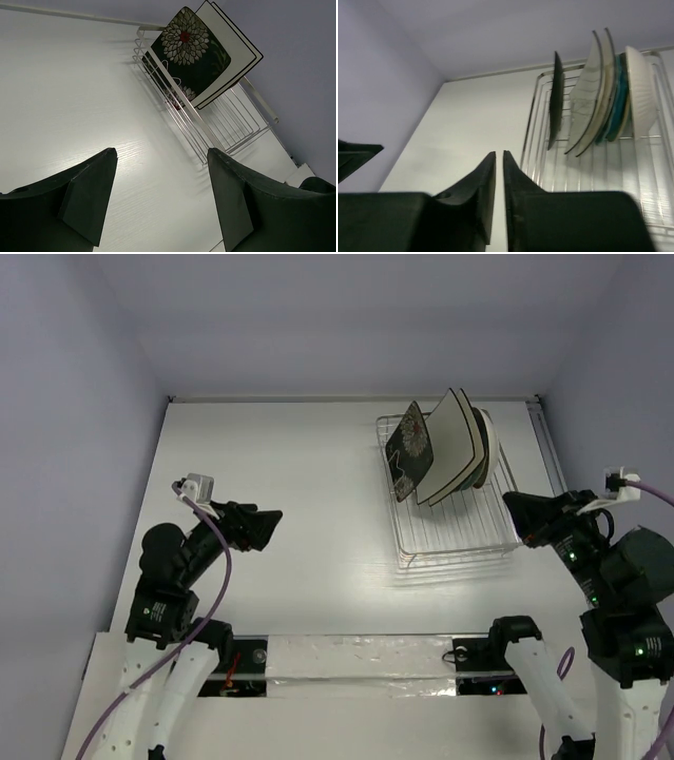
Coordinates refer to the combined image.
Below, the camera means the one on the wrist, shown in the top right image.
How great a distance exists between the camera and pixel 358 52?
0.76 m

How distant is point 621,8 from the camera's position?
577 mm

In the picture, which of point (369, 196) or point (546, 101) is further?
point (546, 101)

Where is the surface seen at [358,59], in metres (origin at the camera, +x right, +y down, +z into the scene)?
(-0.549, -0.251, 0.756)

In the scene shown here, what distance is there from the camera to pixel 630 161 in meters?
0.47

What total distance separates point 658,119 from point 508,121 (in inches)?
16.38

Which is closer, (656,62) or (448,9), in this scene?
(656,62)

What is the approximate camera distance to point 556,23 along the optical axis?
0.67 m

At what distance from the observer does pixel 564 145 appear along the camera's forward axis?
564 mm

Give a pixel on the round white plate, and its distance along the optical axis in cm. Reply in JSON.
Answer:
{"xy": [641, 87], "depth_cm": 34.7}

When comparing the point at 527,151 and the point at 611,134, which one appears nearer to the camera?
the point at 611,134

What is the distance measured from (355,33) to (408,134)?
0.43m

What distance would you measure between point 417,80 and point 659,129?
945 mm

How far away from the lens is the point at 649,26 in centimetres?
59.5

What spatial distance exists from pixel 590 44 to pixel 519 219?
0.79m

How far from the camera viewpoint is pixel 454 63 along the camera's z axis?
1.01m

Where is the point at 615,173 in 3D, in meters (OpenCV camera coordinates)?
(0.247, 0.103, 0.469)

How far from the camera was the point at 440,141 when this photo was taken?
2.607ft
